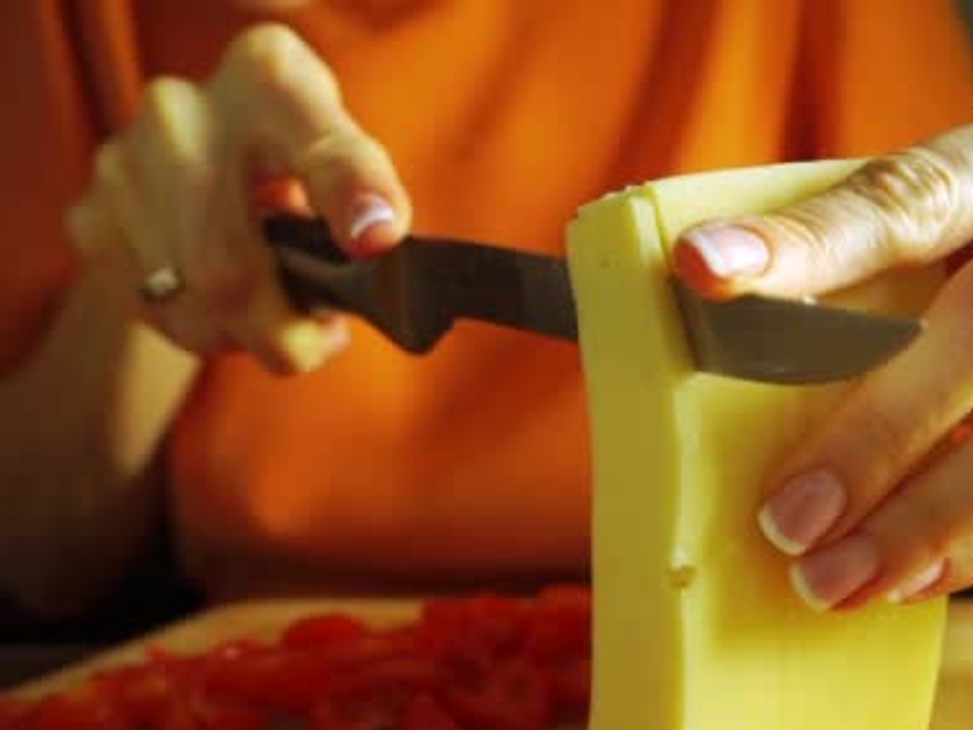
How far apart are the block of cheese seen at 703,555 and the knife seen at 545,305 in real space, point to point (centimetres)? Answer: 7.2
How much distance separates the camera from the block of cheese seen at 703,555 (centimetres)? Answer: 46.1
